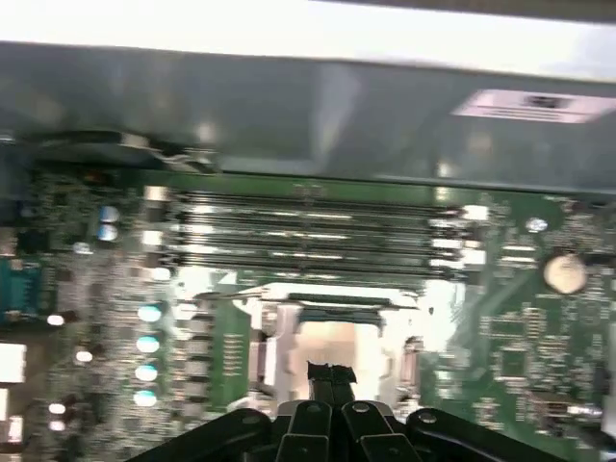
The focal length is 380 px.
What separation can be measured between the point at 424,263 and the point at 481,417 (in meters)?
0.087

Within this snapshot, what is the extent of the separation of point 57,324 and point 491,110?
0.200m

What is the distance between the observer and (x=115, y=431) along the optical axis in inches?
7.59

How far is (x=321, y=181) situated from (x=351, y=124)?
8.6 centimetres

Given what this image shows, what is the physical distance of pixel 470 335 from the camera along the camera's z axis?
0.197 meters

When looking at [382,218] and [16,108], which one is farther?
[382,218]

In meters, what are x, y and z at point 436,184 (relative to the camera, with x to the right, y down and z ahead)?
(0.066, -0.026, 0.192)

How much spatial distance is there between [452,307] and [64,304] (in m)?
0.199

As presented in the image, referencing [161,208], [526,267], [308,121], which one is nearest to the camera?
[308,121]

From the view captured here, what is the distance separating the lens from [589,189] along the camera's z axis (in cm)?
18.7

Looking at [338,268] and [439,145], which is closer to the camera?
[439,145]

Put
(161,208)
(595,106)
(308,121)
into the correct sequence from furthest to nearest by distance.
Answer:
(161,208)
(308,121)
(595,106)

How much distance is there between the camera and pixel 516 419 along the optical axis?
198mm

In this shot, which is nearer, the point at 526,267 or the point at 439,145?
the point at 439,145

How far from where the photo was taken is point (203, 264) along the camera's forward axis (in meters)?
0.192

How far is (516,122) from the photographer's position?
0.096m

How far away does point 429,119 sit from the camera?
0.324 ft

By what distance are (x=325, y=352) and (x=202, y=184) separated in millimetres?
104

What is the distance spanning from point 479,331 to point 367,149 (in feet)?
0.399

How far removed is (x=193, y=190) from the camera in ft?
0.629

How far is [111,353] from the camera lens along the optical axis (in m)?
0.192

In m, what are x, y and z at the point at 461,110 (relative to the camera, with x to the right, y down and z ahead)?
(0.037, -0.030, 0.090)

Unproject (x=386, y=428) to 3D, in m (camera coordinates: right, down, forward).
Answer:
(0.021, 0.051, 0.101)
